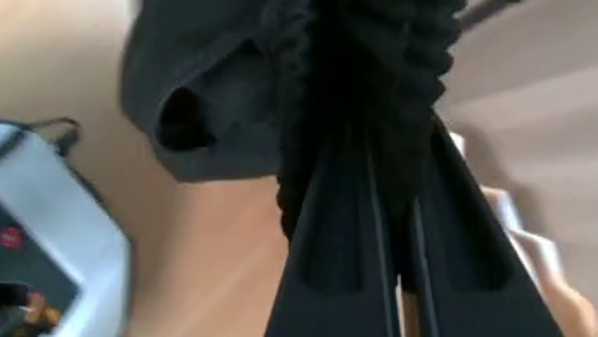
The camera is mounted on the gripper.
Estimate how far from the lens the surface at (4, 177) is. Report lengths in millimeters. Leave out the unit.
896
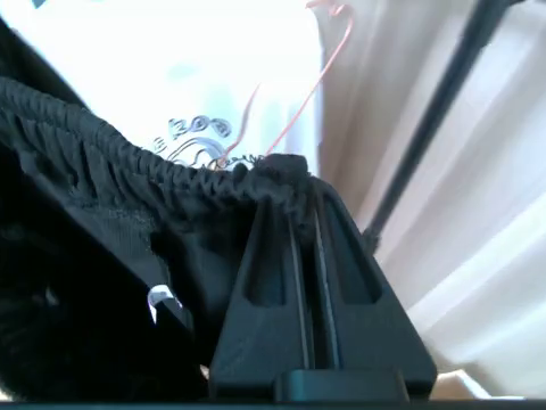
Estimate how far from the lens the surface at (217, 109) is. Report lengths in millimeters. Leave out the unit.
572
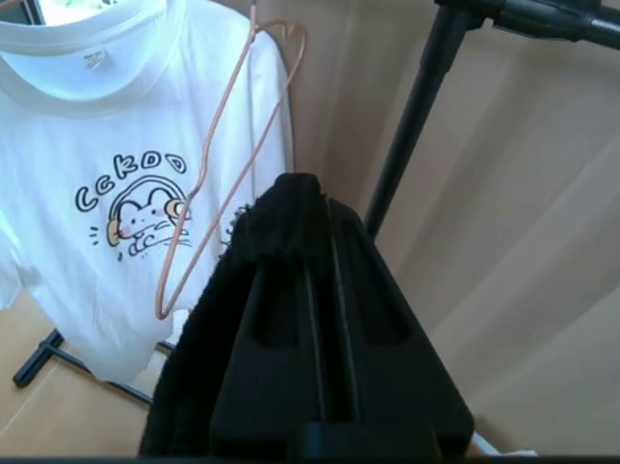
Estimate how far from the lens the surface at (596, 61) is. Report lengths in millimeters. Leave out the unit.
458
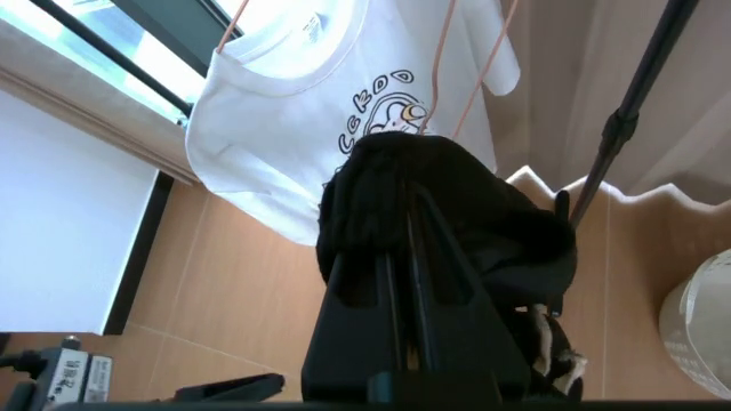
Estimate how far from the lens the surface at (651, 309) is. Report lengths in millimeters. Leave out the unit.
1057
